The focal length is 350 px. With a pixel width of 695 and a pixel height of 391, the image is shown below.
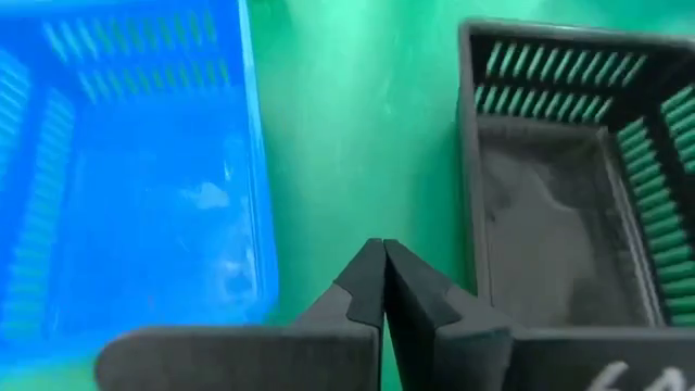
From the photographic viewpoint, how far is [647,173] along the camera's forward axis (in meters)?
0.170

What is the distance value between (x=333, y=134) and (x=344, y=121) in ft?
0.037

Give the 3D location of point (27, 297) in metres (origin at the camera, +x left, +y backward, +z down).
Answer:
(0.130, -0.141, 0.040)

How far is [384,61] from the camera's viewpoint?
22.5 cm

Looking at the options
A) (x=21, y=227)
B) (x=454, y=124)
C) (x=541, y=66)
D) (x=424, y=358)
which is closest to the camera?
(x=424, y=358)

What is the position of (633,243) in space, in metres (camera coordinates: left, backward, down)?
(-0.138, -0.169, 0.022)

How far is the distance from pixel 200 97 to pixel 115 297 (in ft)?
0.367

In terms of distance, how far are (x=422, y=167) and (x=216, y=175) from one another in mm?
107

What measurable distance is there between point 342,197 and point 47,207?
0.136m

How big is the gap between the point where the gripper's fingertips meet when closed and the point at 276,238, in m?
0.074

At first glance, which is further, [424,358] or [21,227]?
[21,227]

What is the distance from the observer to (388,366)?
0.142m

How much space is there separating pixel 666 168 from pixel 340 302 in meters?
0.179

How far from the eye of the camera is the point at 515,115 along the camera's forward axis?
0.198 m

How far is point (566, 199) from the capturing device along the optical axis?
0.181 meters

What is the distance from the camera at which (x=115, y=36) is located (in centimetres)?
16.6

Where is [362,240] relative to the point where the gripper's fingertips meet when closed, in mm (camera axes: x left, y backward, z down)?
(4, -59, 1)

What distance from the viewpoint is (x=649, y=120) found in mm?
173

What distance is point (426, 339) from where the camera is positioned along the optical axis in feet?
0.211

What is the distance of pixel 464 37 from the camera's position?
0.519 feet

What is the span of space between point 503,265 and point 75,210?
20.2 cm

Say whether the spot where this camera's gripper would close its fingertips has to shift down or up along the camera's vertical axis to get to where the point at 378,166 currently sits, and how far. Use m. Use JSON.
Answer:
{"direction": "up", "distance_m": 0.036}

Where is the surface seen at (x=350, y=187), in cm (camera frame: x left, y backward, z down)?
(0.0, -18.2, -0.6)

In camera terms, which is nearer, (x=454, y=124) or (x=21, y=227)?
(x=21, y=227)

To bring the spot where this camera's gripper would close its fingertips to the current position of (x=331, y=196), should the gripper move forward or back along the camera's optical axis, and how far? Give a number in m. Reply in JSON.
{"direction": "forward", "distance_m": 0.069}

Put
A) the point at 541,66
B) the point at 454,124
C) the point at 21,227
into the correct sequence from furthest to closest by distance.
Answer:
the point at 454,124 > the point at 541,66 > the point at 21,227
